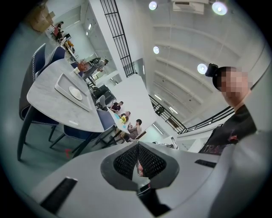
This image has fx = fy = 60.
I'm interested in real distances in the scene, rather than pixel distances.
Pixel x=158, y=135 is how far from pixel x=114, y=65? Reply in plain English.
My estimate is 5.73 m.
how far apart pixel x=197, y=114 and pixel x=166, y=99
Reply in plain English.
They're about 3.48 m apart.
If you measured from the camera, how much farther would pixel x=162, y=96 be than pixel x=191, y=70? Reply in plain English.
It's 3.81 m deeper.
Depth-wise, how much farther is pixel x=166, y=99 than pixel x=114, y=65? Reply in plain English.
The gap is 2.99 m.
